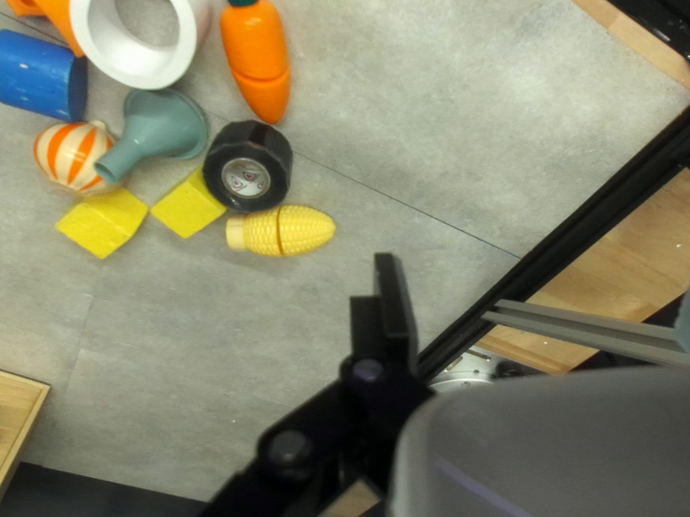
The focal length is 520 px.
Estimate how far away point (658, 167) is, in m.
0.338
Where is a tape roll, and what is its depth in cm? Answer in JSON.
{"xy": [247, 168], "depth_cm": 33.2}
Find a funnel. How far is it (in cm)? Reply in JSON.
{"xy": [154, 133], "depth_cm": 32.3}
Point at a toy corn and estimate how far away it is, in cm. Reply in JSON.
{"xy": [278, 230], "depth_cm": 36.7}
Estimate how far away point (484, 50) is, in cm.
30.7
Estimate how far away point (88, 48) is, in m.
0.267
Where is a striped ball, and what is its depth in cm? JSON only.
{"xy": [72, 153], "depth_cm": 31.4}
